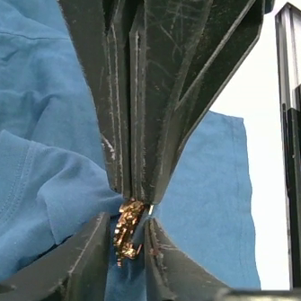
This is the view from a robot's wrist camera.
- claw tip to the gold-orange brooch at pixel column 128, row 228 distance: 1.1 cm.
